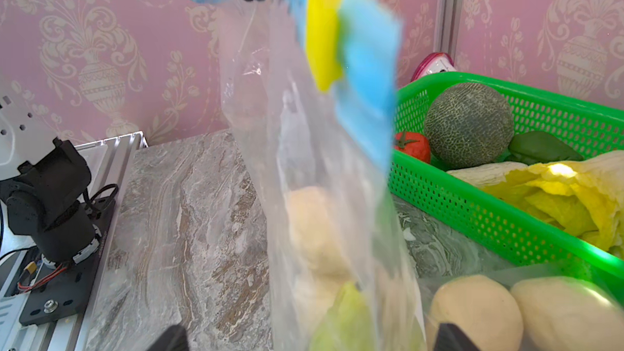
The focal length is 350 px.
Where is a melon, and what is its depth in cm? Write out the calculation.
Position in the image: (468, 120)
Opposite edges: (456, 84), (479, 164)
Size in the image = √((479 - 456)² + (164 - 84)²) = 83 px
Real size ≈ 10.9 cm
Depth = focal length · real size / size in the image = 350 · 10.9 / 83 = 46.0 cm
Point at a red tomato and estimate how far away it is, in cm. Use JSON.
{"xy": [409, 141], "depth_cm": 49.7}
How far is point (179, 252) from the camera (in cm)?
47.1
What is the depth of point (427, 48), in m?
0.852
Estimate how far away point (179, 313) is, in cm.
39.6
